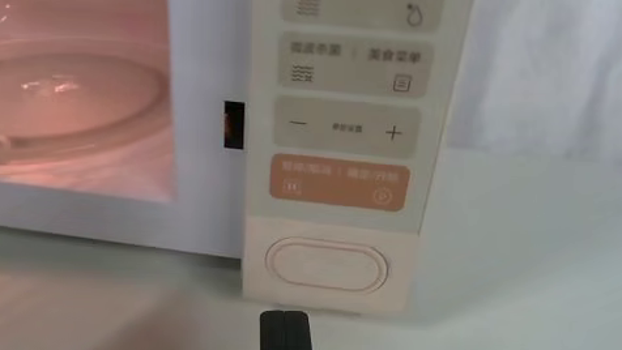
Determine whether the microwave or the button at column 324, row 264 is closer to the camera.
The microwave.
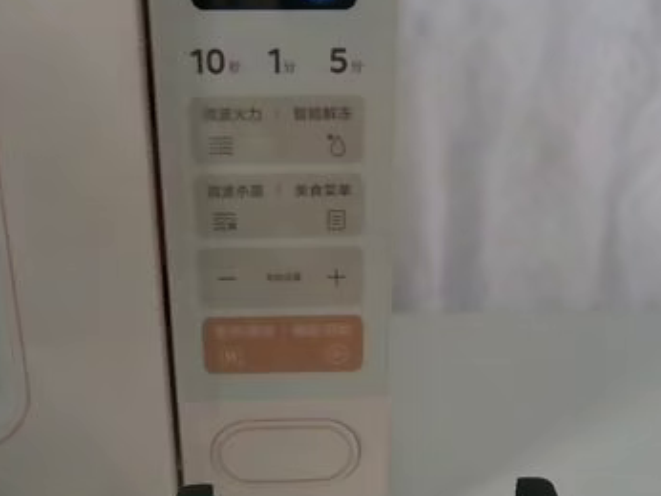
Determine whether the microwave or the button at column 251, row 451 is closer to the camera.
The microwave.
